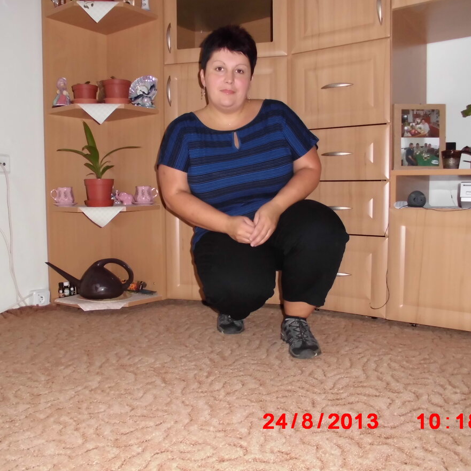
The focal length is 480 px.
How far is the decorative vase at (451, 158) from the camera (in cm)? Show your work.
Edges: (441, 159), (460, 159)
Physical span ≈ 6.8 cm
Span in the image = 460 - 441 = 19 px
Depth = focal length · physical span / span in the image = 480 · 6.8 / 19 = 171.8 cm
